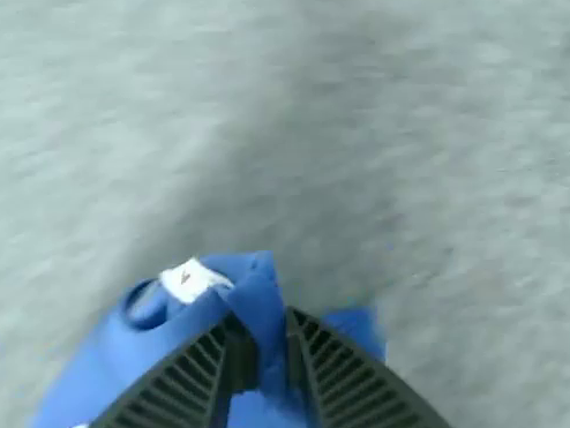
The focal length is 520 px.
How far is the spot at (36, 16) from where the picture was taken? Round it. 0.29 metres
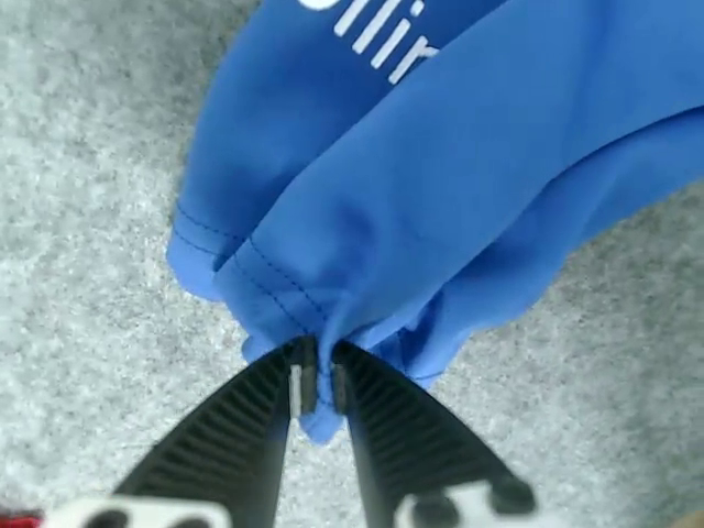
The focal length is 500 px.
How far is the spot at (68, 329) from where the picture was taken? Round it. 0.16 metres
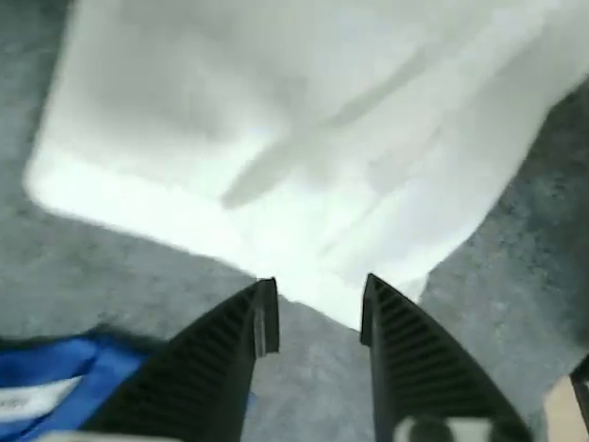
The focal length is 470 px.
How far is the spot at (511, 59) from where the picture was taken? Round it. 0.16 metres
